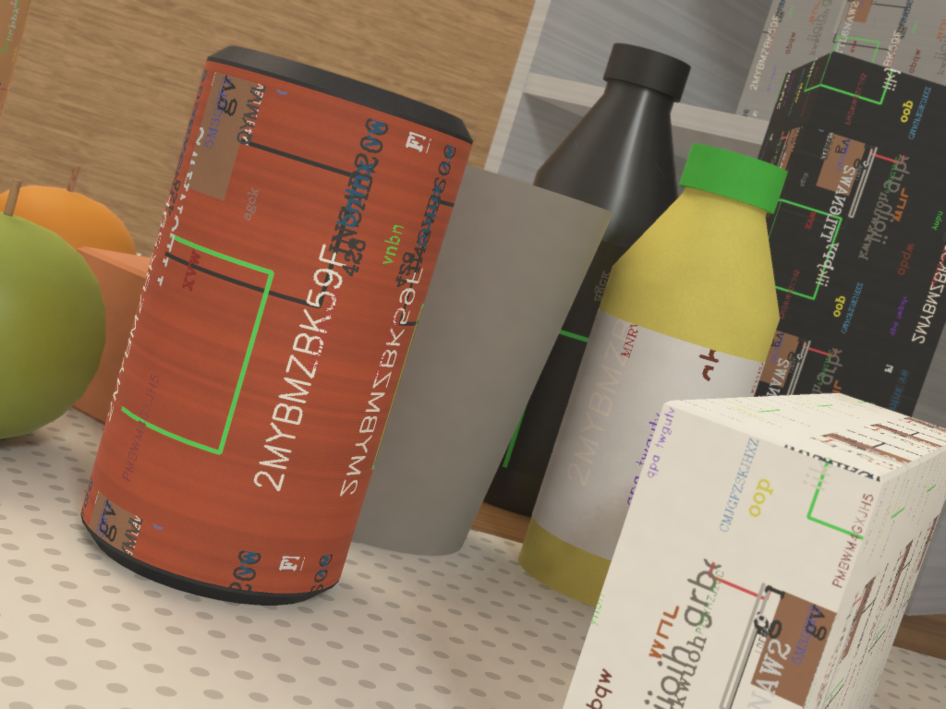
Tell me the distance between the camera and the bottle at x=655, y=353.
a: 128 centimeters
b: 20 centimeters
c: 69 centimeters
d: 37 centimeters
d: 37 centimeters
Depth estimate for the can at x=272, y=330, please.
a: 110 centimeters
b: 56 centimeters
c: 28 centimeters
c: 28 centimeters
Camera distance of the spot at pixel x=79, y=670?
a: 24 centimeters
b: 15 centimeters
a: 24 centimeters
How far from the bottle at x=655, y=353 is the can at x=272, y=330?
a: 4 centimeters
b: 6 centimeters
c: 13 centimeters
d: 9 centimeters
c: 13 centimeters
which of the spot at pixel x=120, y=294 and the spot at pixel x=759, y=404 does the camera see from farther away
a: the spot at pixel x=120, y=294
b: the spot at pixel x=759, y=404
a: the spot at pixel x=120, y=294
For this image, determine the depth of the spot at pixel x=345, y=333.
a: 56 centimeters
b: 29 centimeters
b: 29 centimeters
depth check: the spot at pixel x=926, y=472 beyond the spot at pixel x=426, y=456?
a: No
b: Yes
a: No
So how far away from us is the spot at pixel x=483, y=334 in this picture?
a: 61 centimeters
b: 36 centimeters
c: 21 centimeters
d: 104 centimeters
b: 36 centimeters
